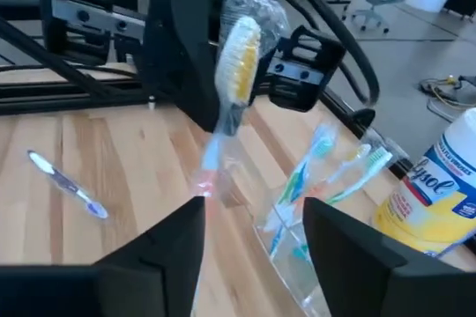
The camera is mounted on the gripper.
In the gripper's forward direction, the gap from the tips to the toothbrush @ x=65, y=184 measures 11.0 in.
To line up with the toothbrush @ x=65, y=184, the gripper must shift left.
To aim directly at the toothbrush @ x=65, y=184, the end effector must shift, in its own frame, down.
